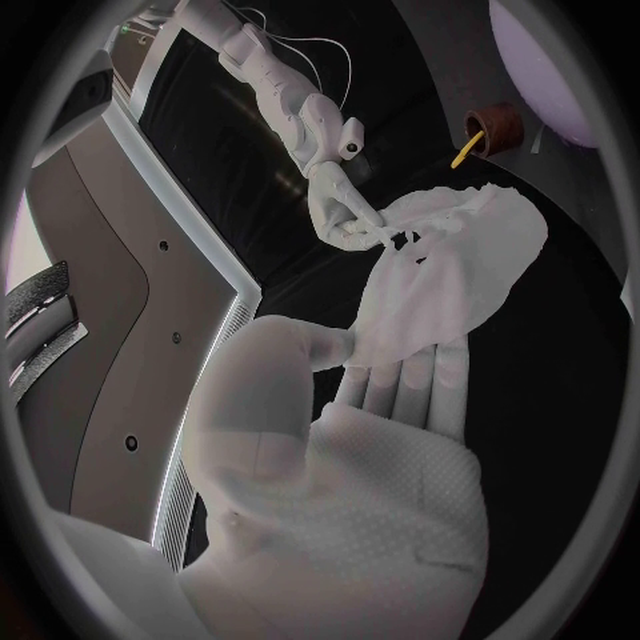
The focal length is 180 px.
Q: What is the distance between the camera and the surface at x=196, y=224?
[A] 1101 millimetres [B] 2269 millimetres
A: [A] 1101 millimetres
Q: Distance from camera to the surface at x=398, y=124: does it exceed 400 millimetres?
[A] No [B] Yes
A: [B] Yes
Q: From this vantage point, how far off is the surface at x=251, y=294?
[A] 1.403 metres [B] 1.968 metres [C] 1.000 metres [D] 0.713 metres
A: [A] 1.403 metres
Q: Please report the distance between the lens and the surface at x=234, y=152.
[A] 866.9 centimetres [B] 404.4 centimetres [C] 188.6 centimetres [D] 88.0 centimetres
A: [D] 88.0 centimetres
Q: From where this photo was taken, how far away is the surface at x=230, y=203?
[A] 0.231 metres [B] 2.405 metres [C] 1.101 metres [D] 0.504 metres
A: [C] 1.101 metres
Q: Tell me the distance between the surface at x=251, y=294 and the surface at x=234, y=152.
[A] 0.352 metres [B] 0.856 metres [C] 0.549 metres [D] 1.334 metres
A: [B] 0.856 metres
